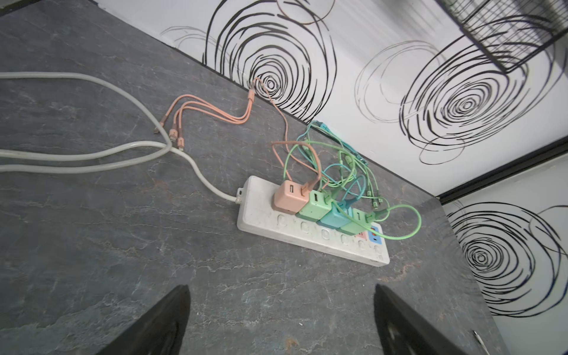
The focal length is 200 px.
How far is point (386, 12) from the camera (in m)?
0.390
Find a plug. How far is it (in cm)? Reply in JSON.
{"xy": [288, 198], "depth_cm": 27.6}
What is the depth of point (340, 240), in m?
0.342
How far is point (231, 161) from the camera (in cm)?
34.6
